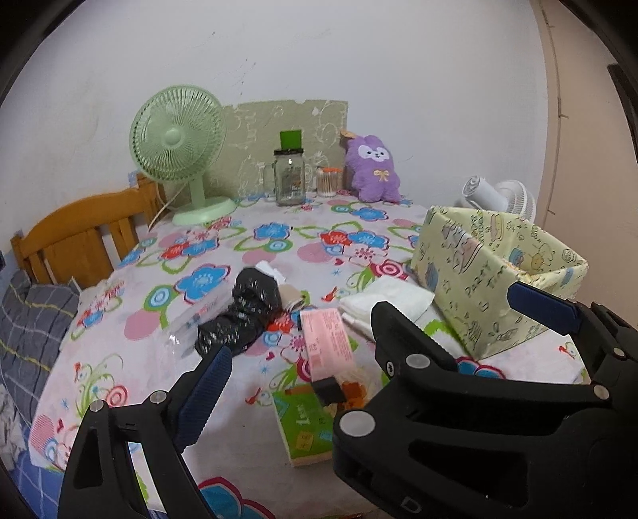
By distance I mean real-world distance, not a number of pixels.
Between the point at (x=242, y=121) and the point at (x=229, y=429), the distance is 27.2 in.
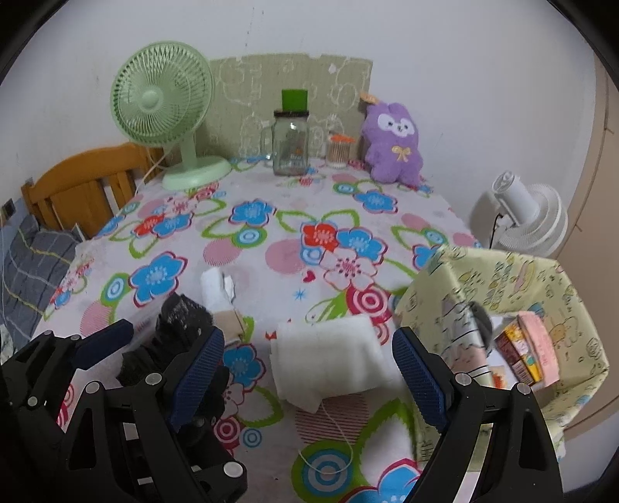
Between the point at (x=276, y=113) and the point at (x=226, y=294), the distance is 14.3 in.
